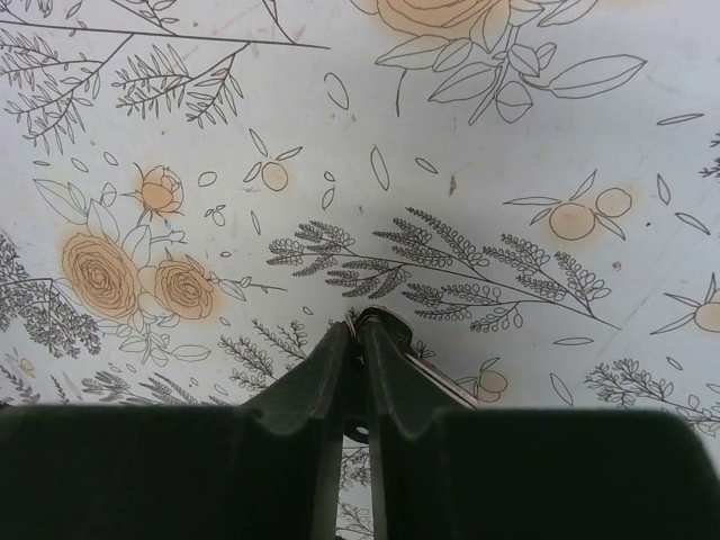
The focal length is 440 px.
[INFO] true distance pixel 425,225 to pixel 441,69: 1.7 inches
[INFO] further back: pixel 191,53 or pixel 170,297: Pixel 170,297
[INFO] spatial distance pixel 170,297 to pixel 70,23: 3.9 inches
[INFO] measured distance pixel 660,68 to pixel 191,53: 4.9 inches
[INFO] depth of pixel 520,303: 5.3 inches
